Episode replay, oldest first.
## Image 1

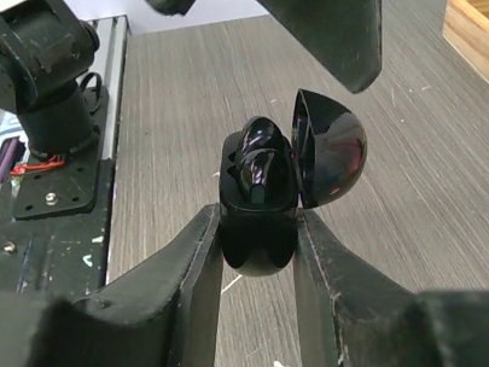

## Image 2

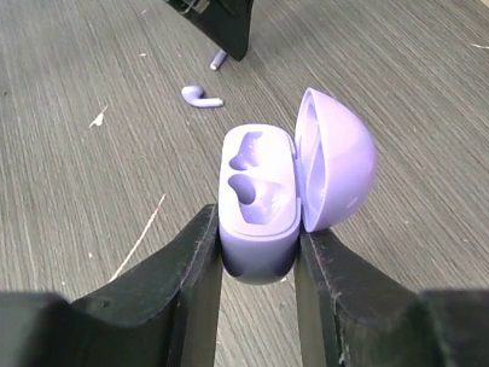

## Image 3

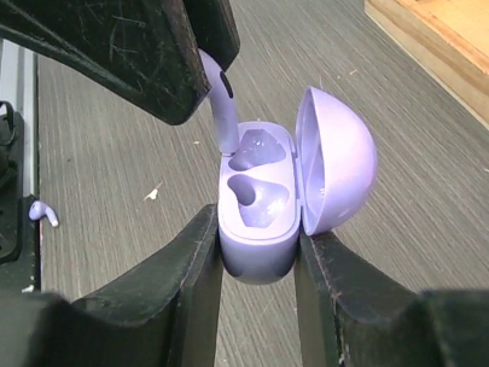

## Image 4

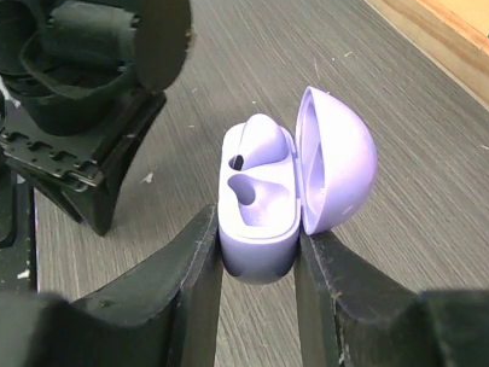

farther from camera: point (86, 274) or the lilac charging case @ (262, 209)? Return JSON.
{"answer": "point (86, 274)"}
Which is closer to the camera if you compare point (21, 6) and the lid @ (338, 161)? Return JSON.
{"answer": "lid @ (338, 161)"}
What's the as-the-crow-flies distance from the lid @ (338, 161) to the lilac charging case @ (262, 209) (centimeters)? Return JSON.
{"answer_cm": 2.5}
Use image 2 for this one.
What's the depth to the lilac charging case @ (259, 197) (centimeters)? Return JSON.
{"answer_cm": 12.3}
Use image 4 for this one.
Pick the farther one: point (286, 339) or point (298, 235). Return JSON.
{"answer": "point (286, 339)"}
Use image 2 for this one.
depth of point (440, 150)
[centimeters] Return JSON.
{"answer_cm": 28.7}
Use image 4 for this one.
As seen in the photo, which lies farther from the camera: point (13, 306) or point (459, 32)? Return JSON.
{"answer": "point (459, 32)"}
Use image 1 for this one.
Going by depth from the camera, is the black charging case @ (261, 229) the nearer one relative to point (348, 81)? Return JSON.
{"answer": true}
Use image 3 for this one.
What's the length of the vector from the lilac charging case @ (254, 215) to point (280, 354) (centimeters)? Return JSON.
{"answer_cm": 21.6}
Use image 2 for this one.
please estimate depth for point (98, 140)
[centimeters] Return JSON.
{"answer_cm": 35.9}
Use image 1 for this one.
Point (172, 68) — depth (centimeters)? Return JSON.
{"answer_cm": 58.8}
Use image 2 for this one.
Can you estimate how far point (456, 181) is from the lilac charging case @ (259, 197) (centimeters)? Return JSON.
{"answer_cm": 19.4}
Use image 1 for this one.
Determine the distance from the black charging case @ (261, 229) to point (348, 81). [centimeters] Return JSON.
{"answer_cm": 7.1}
